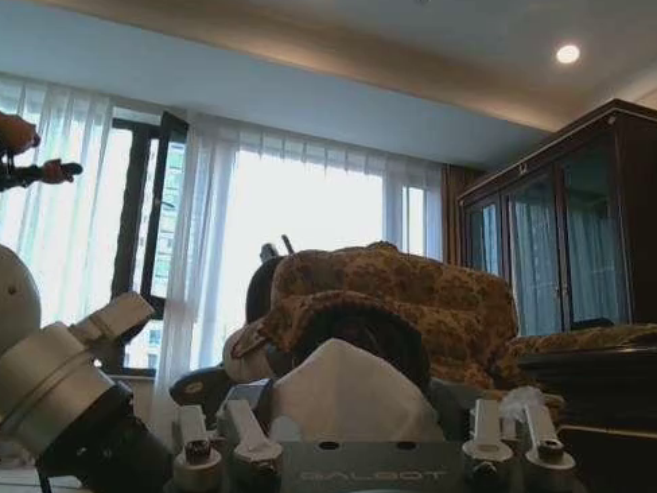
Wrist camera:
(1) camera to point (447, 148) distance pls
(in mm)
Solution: about 4106 millimeters
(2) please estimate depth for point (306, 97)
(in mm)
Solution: about 3482 millimeters
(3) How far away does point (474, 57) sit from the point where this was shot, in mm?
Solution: about 3323 millimeters
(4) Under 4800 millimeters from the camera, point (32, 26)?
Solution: yes
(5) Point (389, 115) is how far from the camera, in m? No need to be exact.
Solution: about 3.63 meters
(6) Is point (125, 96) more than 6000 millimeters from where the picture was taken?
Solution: no
